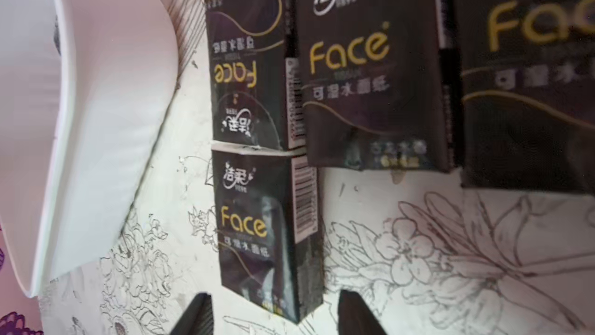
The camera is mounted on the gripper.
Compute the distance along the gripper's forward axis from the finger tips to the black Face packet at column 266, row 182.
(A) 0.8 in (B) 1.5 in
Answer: (B)
